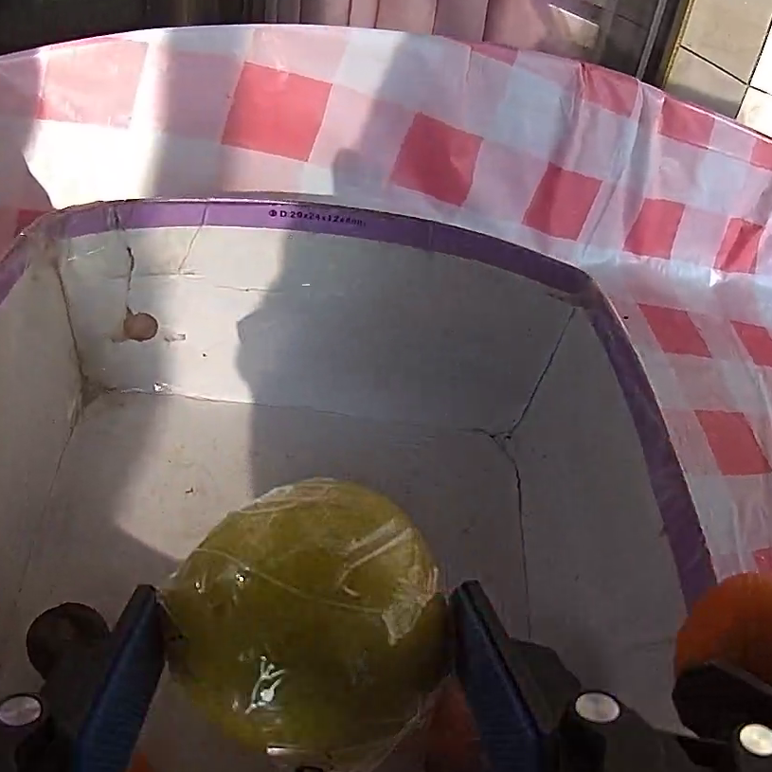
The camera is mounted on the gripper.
- In a mirrored copy of this image, which would be further left, the green fruit near (305, 608) or the small orange fruit near (768, 625)?
= the small orange fruit
- Knock the green fruit near (305, 608) into the small orange fruit near (768, 625): which way does the small orange fruit near (768, 625) go on camera, left or right?
= right
